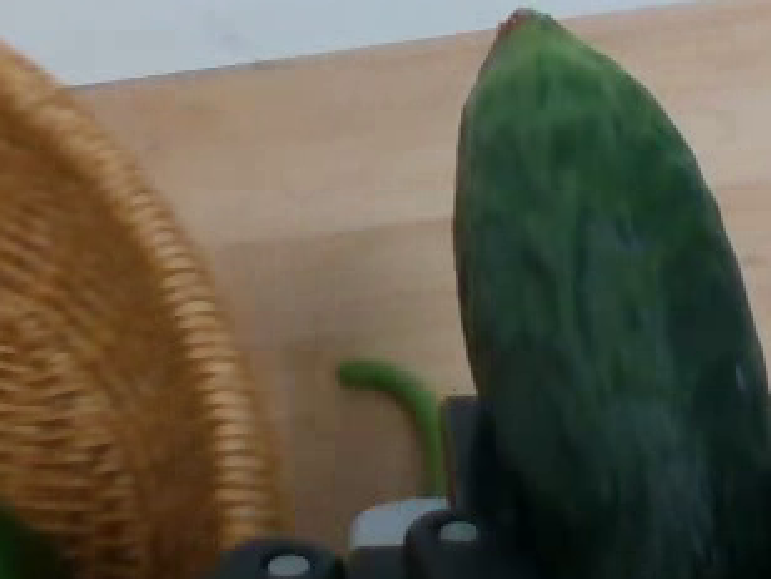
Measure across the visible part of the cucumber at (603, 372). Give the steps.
True size ≈ 3.1 cm
Endpoints: (481, 402), (756, 336)
Size in pixels = √((756 - 481)² + (402 - 336)²) = 283 px
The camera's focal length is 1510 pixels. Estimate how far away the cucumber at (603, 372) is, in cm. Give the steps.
Distance from the camera = focal length × true size / size in pixels = 1510 × 3.1 / 283 = 16.5 cm
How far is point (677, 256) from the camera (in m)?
0.17
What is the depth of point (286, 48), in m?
0.36
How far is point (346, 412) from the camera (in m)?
0.33
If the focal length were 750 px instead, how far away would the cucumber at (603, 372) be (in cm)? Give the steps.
Distance from the camera = focal length × true size / size in pixels = 750 × 3.1 / 283 = 8.2 cm
